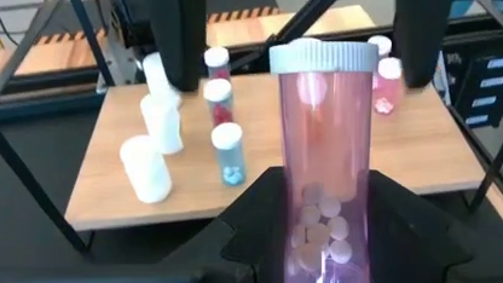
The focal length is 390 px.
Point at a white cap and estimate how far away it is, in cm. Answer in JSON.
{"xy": [227, 132], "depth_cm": 34.4}
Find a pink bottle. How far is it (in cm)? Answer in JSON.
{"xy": [324, 70], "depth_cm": 8.7}
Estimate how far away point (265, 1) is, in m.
2.439
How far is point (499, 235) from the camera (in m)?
0.386
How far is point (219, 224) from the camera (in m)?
0.072
